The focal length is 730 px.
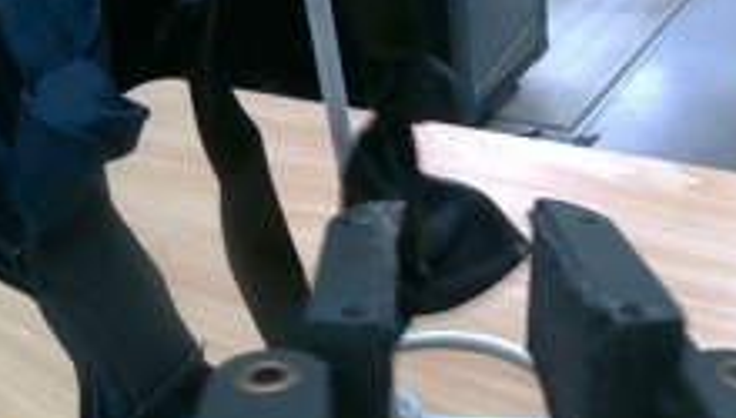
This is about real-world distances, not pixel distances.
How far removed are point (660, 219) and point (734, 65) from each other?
6.113ft

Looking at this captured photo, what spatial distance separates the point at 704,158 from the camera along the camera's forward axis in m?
1.61

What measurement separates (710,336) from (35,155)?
0.28 m

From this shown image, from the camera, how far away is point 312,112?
53.9 centimetres

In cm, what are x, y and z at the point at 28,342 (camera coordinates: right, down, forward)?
(-16.6, 6.6, 36.3)

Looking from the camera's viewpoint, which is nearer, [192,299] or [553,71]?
[192,299]

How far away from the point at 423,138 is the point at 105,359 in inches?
14.53

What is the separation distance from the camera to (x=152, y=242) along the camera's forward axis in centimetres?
42.2

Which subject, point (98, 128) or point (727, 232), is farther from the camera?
point (727, 232)

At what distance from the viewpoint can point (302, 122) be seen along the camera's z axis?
0.53 metres

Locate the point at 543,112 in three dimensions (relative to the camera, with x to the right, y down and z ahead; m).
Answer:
(0.464, -0.254, 1.900)

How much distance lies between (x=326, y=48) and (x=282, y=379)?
125mm

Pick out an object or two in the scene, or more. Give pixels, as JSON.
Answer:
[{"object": "navy tie", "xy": [41, 185]}, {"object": "black tie", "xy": [396, 128]}]

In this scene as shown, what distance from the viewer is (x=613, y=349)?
7.3 cm

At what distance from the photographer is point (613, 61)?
6.879 feet

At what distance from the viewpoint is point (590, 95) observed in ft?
6.38

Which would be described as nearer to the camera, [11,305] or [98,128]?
[98,128]

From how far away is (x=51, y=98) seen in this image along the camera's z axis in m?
0.11
